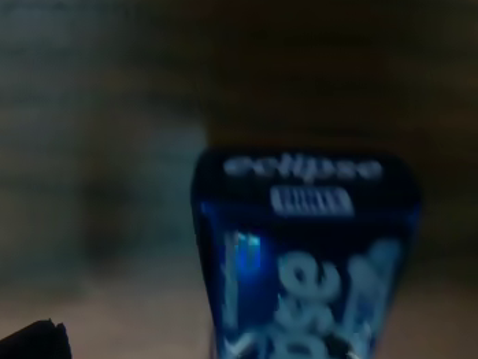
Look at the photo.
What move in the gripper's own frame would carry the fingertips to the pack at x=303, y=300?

Right by 4 millimeters / up by 18 millimeters / back by 11 millimeters.

